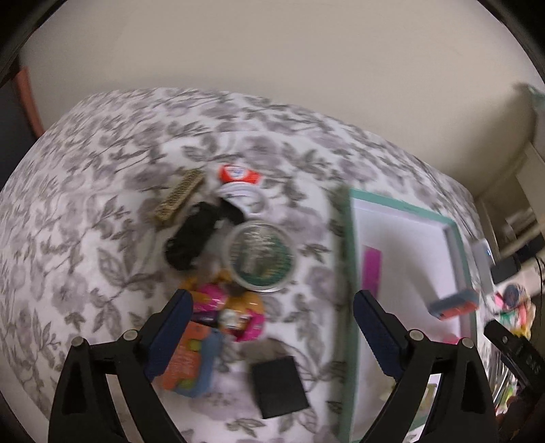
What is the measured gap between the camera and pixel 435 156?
1.234 ft

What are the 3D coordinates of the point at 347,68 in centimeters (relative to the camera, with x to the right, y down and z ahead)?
(14.8, -32.5, 29.4)

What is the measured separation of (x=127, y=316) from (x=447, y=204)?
21.90 inches

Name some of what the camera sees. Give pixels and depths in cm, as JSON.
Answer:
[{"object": "black toy car", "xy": [192, 244], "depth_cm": 18.6}, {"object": "black square", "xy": [278, 386], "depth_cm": 13.3}, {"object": "pink-and-orange toy", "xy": [235, 308], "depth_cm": 15.4}, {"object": "tray", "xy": [408, 250], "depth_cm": 24.4}, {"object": "orange-and-blue card", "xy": [188, 361], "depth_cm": 13.8}, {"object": "tan comb", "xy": [178, 201], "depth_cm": 21.5}]

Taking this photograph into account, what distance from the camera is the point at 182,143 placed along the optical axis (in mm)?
279

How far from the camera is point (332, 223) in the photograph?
0.811ft

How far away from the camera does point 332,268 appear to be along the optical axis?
0.719 feet

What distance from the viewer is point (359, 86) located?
1.043 feet

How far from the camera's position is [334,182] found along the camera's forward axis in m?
0.281

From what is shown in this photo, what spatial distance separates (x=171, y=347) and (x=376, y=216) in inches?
10.80

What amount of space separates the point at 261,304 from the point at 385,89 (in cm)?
44.8

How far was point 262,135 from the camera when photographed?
30.4 centimetres

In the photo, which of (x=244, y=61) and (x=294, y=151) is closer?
(x=294, y=151)

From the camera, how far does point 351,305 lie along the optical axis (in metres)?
0.200

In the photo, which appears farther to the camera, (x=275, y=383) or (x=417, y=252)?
(x=417, y=252)

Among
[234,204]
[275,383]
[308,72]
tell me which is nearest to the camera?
[275,383]

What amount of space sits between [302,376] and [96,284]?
23.5cm

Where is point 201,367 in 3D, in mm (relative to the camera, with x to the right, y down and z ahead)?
(-58, 108, 139)
